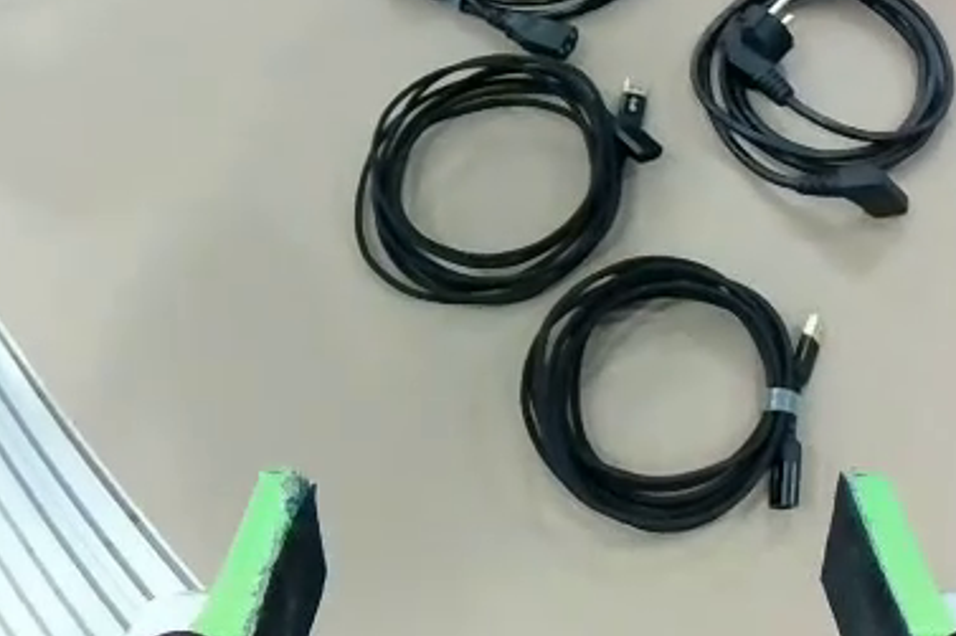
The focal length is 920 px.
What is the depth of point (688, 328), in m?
0.468
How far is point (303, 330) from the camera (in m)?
0.500
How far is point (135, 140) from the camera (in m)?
0.586
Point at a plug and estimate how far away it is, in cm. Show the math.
Pixel: (759, 36)
Edges: (723, 50), (787, 50)
Size in the image = 787 - 723 = 64 px
Real size ≈ 3.7 cm
Depth = focal length × real size / size in the image = 920 × 3.7 / 64 = 53.2 cm
